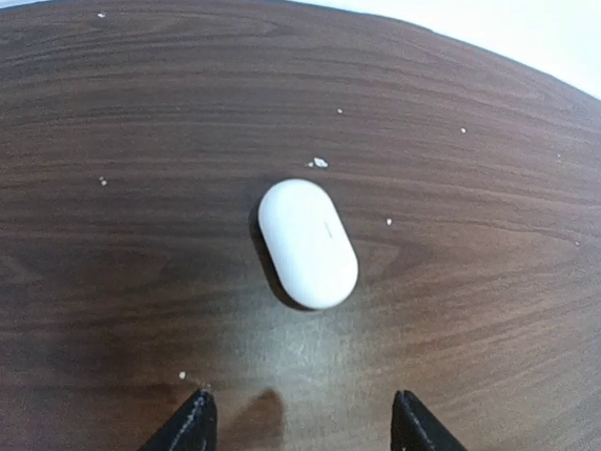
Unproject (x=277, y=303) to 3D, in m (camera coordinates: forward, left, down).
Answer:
(0.174, 0.011, 0.039)

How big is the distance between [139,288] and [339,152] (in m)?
0.142

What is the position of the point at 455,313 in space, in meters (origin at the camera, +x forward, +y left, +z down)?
(0.198, -0.095, 0.054)

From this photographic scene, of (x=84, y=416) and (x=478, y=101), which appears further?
(x=478, y=101)

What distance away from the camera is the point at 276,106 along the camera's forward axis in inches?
8.67

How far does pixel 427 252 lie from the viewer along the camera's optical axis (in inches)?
8.20

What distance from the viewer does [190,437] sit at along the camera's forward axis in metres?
0.070

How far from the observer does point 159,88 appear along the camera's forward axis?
0.669ft

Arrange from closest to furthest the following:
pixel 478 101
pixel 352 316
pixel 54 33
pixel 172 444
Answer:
1. pixel 172 444
2. pixel 352 316
3. pixel 54 33
4. pixel 478 101

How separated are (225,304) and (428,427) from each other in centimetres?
11.7

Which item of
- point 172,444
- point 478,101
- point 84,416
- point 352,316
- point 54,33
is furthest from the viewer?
point 478,101

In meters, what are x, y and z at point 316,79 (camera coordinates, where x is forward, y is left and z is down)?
(0.239, -0.012, -0.105)

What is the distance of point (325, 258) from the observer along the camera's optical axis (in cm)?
16.5

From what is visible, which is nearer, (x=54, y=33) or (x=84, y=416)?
(x=84, y=416)

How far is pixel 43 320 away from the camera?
13.9 centimetres

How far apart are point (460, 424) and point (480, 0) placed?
0.404 metres

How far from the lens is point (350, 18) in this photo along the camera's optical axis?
0.283 m

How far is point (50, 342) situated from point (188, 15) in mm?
247

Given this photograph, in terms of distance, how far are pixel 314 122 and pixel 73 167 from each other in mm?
152

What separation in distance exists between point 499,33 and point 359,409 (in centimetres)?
43.7

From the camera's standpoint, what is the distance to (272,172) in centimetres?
20.1

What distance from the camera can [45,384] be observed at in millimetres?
128
